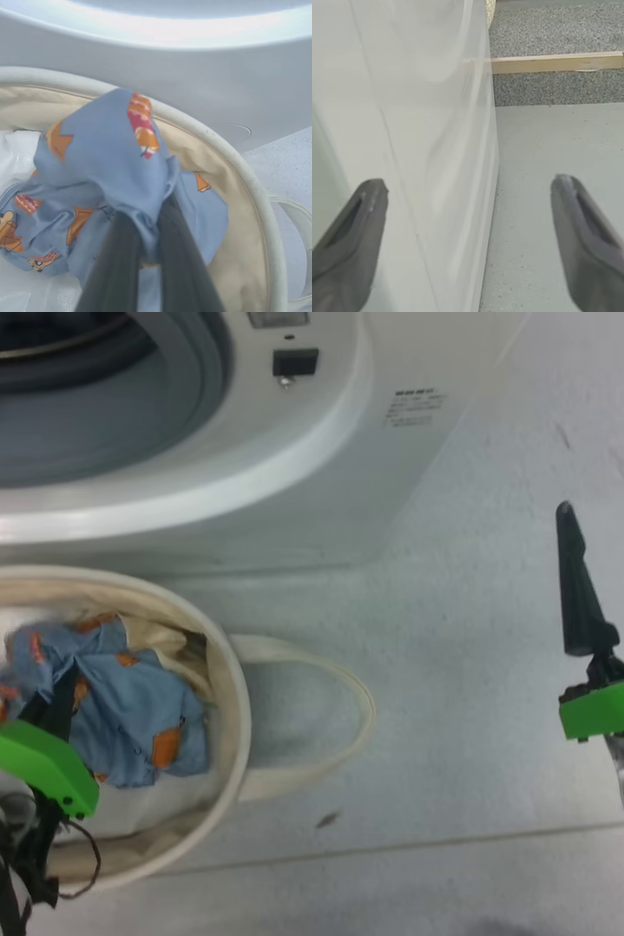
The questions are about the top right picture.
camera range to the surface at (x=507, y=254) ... 25 inches
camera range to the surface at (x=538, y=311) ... 22 inches
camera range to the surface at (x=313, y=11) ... 6 inches
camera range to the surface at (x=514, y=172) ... 30 inches
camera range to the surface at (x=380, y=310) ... 10 inches
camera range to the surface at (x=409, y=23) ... 10 inches
